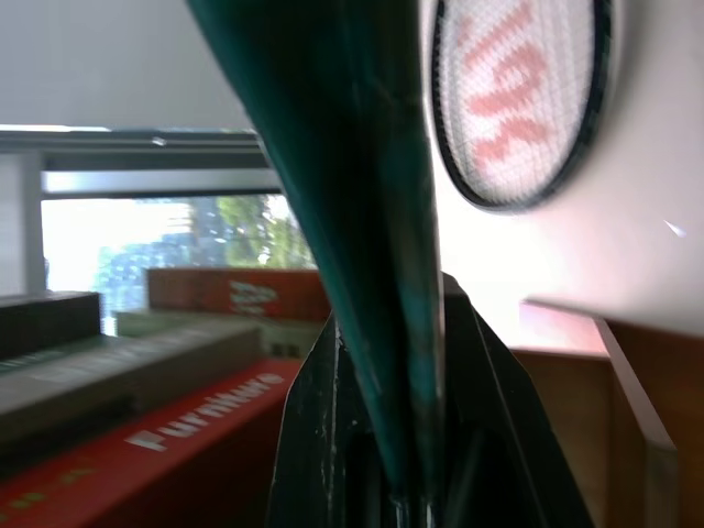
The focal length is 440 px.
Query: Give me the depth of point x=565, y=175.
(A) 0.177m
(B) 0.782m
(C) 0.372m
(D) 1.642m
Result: (C) 0.372m
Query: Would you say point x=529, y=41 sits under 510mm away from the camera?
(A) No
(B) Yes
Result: (B) Yes
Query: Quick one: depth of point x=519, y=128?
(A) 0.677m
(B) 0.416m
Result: (B) 0.416m
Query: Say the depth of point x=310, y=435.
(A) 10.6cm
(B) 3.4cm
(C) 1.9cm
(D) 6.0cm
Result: (D) 6.0cm
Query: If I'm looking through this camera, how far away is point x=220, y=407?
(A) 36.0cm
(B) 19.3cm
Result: (B) 19.3cm
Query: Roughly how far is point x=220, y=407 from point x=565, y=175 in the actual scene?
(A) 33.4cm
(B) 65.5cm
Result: (A) 33.4cm
